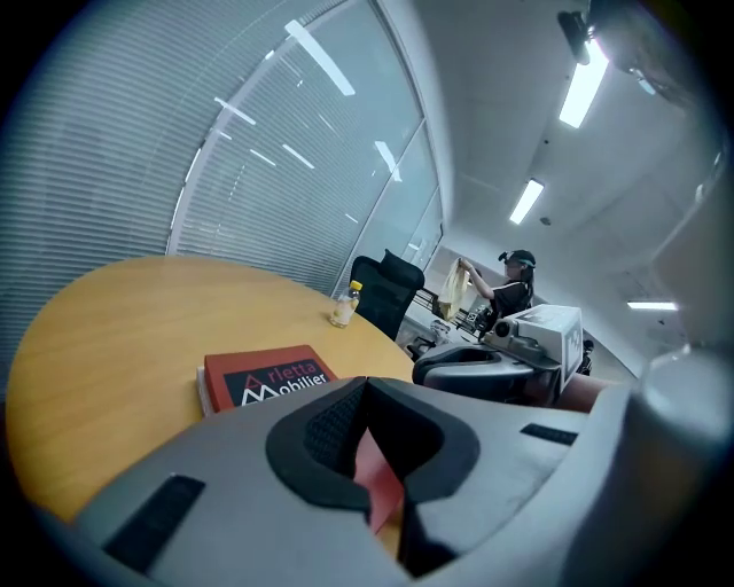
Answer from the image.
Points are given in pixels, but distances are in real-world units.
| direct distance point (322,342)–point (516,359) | 44.3 cm |
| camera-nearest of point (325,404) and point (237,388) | point (325,404) |
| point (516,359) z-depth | 13.6 cm |
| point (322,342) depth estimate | 47.6 cm |
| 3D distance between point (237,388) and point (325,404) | 16.2 cm |
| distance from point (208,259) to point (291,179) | 53.5 cm |
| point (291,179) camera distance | 72.0 cm |
